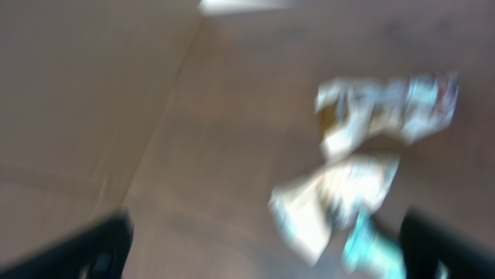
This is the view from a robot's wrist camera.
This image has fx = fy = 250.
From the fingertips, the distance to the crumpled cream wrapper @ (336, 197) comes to 13.7 inches.
